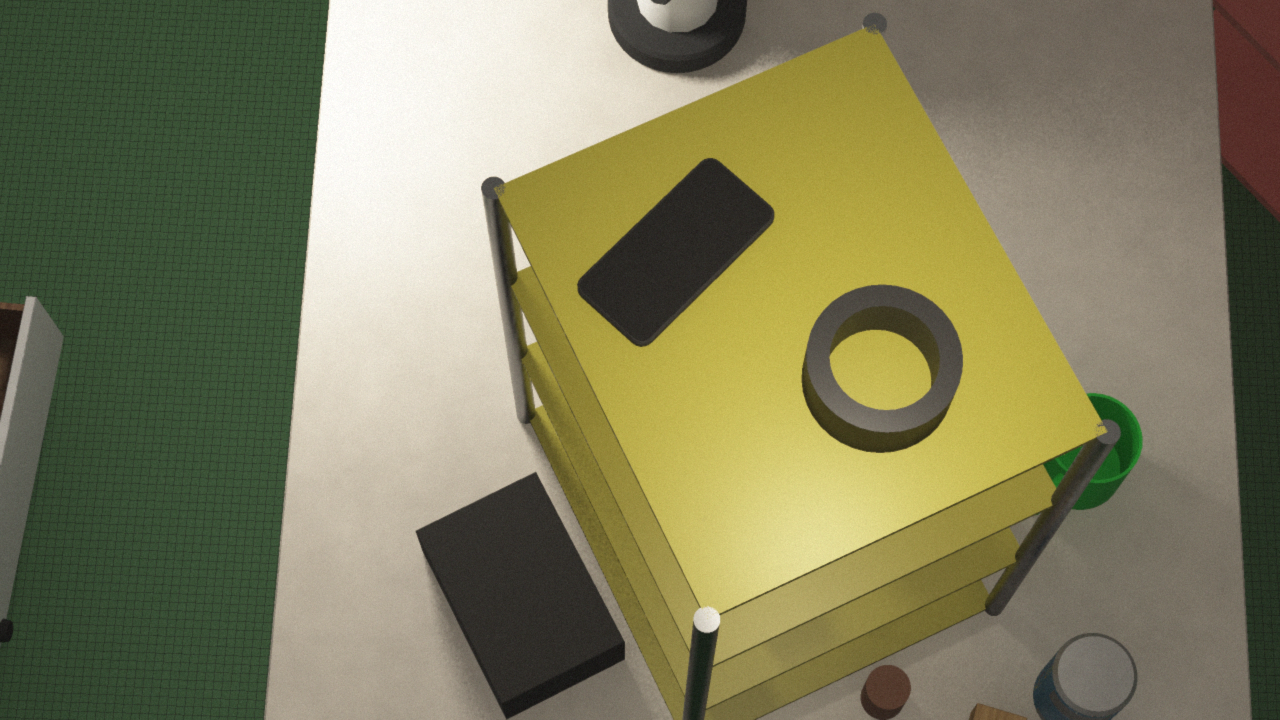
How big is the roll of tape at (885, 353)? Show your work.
Physical size ≈ 11.7 cm
Opposite edges: (861, 450), (902, 287)
Apparent size = √((902 - 861)² + (450 - 287)²) = 168 px
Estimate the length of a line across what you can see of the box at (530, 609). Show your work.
Physical size ≈ 18.7 cm
Opposite edges: (476, 501), (569, 687)
Apparent size = √((569 - 476)² + (687 - 501)²) = 208 px
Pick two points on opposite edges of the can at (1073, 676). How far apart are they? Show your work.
Physical size ≈ 8.7 cm
Opposite edges: (1038, 676), (1137, 676)
Apparent size = 1137 - 1038 = 99 px
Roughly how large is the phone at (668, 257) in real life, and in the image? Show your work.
Physical size ≈ 14.5 cm
Opposite edges: (606, 319), (744, 183)
Apparent size = √((744 - 606)² + (319 - 183)²) = 194 px
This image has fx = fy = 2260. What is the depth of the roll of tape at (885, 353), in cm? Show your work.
Depth = focal length × physical size / apparent size = 2260 × 11.7 / 168 = 157.4 cm
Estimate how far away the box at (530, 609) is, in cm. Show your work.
Depth = focal length × physical size / apparent size = 2260 × 18.7 / 208 = 203.2 cm
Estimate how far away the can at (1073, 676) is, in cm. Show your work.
Depth = focal length × physical size / apparent size = 2260 × 8.7 / 99 = 198.6 cm
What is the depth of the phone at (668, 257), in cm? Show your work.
Depth = focal length × physical size / apparent size = 2260 × 14.5 / 194 = 168.9 cm
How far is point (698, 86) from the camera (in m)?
2.271
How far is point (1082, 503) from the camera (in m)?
2.104
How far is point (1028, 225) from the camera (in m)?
2.221
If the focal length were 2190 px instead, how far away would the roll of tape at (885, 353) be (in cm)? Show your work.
Depth = focal length × physical size / apparent size = 2190 × 11.7 / 168 = 152.5 cm
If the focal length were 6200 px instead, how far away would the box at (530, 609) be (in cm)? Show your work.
Depth = focal length × physical size / apparent size = 6200 × 18.7 / 208 = 557.4 cm
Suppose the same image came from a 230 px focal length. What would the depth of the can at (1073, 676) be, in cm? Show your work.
Depth = focal length × physical size / apparent size = 230 × 8.7 / 99 = 20.2 cm
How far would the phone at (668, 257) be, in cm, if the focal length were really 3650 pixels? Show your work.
Depth = focal length × physical size / apparent size = 3650 × 14.5 / 194 = 272.8 cm
